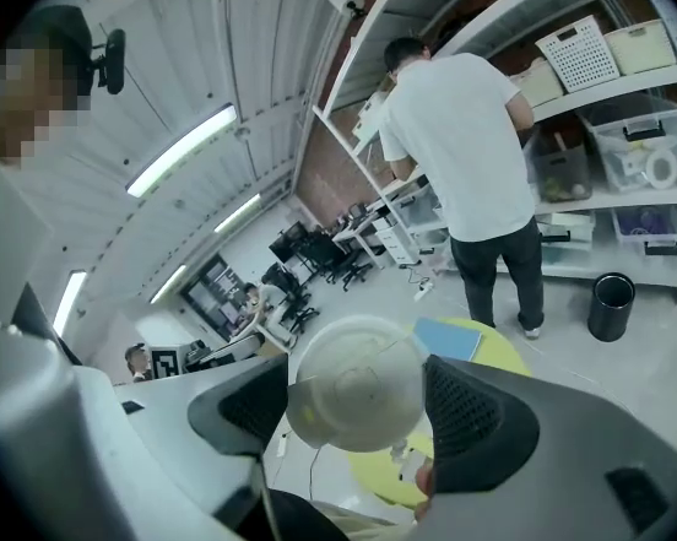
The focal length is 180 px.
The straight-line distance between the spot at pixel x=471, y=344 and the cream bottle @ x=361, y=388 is 0.45 metres.
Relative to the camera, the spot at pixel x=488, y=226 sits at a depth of 0.52 metres.
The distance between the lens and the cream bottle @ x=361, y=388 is 0.09 metres.
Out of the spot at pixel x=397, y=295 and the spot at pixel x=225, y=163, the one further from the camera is the spot at pixel x=225, y=163.
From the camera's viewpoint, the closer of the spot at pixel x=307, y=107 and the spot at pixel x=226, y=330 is the spot at pixel x=307, y=107.
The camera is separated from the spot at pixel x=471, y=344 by 0.38 metres.
